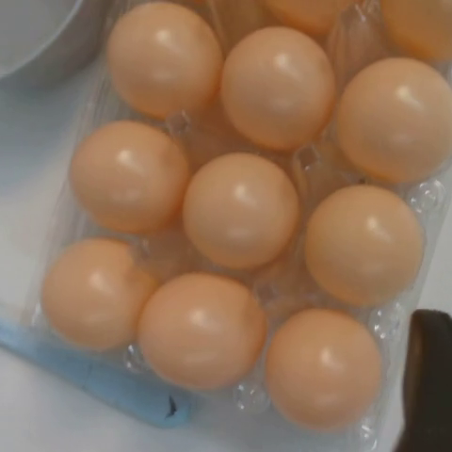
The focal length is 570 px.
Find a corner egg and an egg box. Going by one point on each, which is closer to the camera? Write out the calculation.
Corner egg: pixel (323, 370), depth ≈ 19.8 cm
Egg box: pixel (429, 198), depth ≈ 24.7 cm
Compare the depths: 19.8 < 24.7
Closer: corner egg
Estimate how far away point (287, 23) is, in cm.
22.5
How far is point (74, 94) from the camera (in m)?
0.285
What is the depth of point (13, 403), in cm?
29.3
